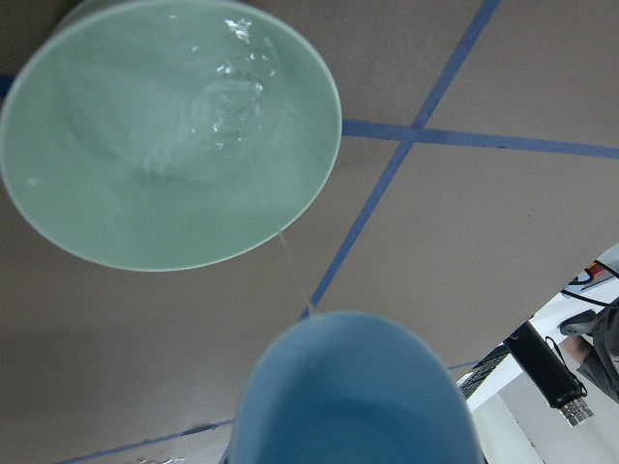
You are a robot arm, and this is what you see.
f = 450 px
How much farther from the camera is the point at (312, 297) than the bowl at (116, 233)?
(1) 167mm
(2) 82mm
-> (1) 167mm
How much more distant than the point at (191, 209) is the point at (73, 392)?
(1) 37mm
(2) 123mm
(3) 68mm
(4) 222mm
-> (2) 123mm
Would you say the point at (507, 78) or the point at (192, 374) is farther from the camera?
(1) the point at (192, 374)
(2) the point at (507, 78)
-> (1) the point at (192, 374)
